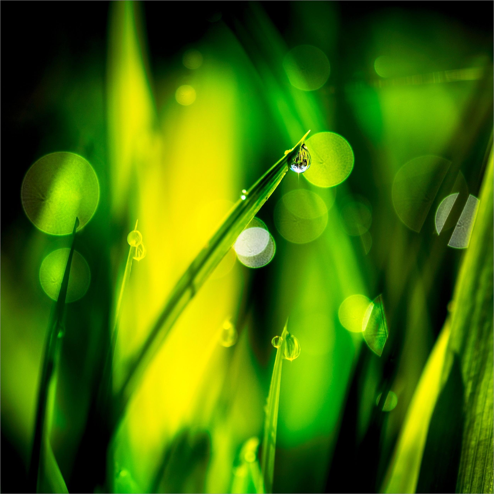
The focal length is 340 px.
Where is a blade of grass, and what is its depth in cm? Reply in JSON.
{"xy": [202, 272], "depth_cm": 2.8}
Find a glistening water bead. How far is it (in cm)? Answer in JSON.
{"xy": [301, 160], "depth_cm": 3.0}
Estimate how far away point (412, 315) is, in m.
0.033
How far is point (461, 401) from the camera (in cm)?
2.8
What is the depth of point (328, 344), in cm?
3.5
